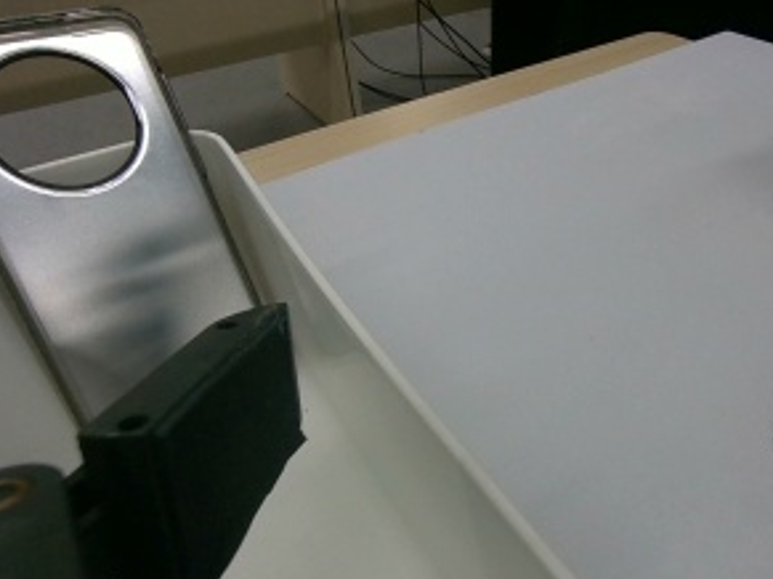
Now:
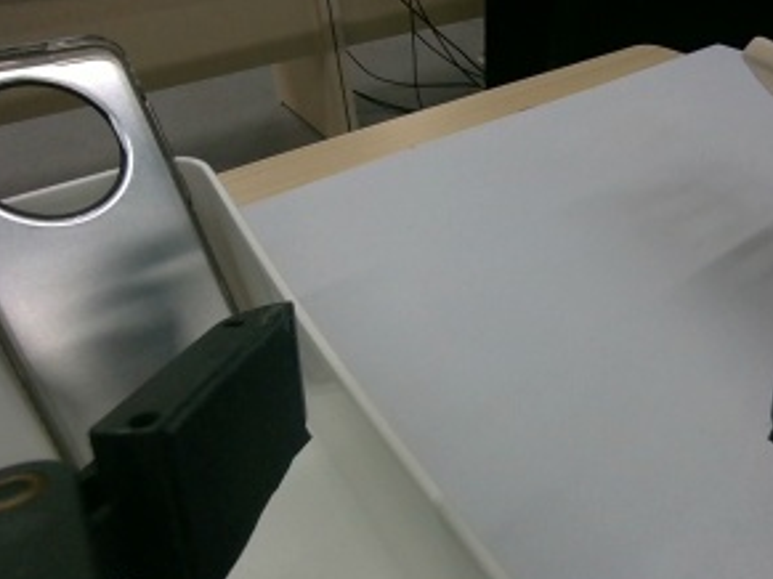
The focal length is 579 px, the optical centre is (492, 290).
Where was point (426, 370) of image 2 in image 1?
[438, 347]
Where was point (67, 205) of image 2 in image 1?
[85, 176]
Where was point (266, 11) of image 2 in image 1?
[272, 1]
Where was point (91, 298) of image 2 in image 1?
[108, 270]
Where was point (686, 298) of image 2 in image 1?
[697, 279]
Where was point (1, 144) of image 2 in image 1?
[6, 134]
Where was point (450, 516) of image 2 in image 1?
[474, 470]
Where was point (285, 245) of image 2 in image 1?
[296, 225]
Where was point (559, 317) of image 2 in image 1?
[570, 296]
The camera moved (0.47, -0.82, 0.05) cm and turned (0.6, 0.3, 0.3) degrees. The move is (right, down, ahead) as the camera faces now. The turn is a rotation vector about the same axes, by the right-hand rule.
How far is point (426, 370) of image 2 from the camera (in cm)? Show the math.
Match in image 1: (438, 347)
Lens distortion: small
Without the rotation = (438, 347) rotated by (-0.6, -0.3, -0.3) degrees = (435, 353)
Parallax in y = 353 - 370 = -17 px
Pixels from centre = 353 - 290 = 63 px
Depth = (focal length × move down - pixels from centre × move ahead) / parallax = (579 × (-0.82) - 63 × 0.05) / (-17) = (-474.78 - 3.15) / (-17) = -477.93 / (-17) = 28.1 cm
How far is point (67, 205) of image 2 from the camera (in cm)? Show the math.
Match in image 1: (85, 176)
Lens distortion: small
Without the rotation = (85, 176) rotated by (-0.6, -0.3, -0.3) degrees = (81, 184)
Parallax in y = 184 - 205 = -21 px
Pixels from centre = 184 - 290 = -106 px
Depth = (focal length × move down - pixels from centre × move ahead) / parallax = (579 × (-0.82) - (-106) × 0.05) / (-21) = (-474.78 - (-5.3)) / (-21) = -469.48 / (-21) = 22.4 cm
